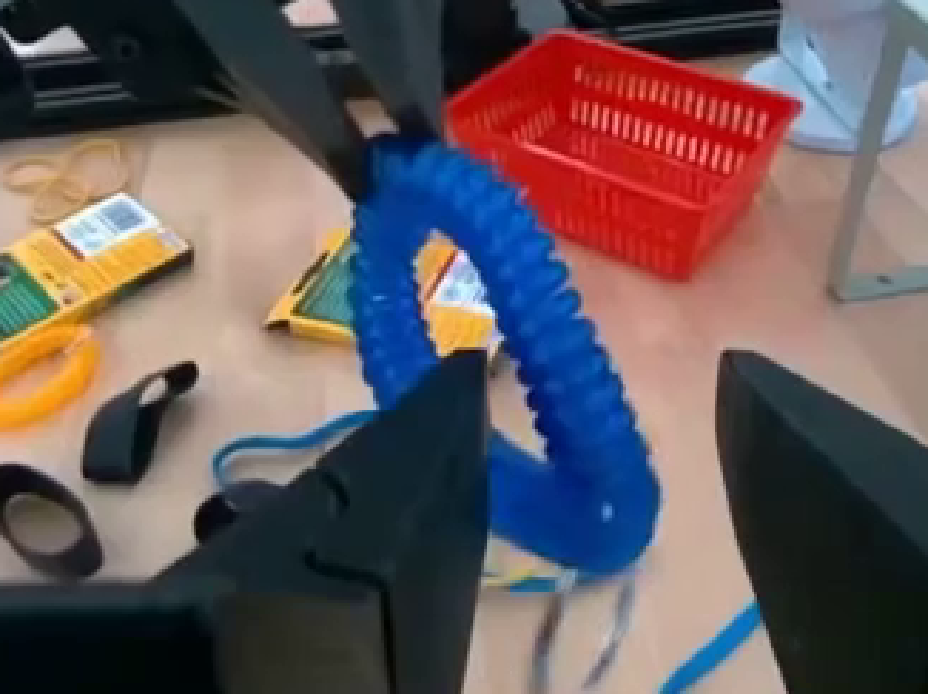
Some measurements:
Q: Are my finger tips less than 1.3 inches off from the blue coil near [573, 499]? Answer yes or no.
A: Yes.
